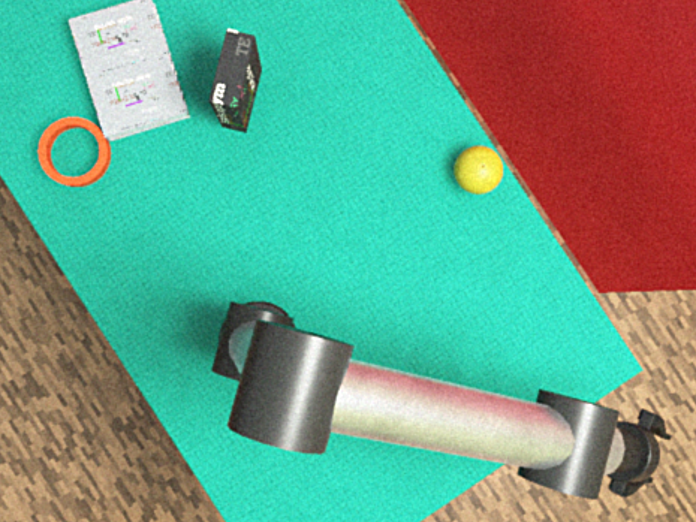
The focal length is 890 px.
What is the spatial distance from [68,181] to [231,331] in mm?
356

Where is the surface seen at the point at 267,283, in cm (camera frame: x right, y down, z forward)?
(-11.7, 3.2, 128.9)

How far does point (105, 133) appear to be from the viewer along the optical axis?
1.257 metres

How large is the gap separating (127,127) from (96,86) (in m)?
0.075

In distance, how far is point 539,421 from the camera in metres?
0.865

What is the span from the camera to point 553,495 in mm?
2109

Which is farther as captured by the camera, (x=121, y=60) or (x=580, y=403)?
(x=121, y=60)

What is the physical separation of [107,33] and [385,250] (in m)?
0.504

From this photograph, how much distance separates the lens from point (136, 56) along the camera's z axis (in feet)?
4.147

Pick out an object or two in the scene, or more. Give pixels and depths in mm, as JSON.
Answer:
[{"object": "box", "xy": [235, 81], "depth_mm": 1129}, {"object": "book", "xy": [129, 68], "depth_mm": 1263}]

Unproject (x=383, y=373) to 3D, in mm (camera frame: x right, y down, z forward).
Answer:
(31, 97, 773)

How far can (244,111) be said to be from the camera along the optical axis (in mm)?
1216

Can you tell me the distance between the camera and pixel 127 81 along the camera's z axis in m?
1.262

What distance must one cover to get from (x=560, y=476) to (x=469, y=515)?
1276mm

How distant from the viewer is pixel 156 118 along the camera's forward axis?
1.261 m

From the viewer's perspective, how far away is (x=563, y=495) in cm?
211.0
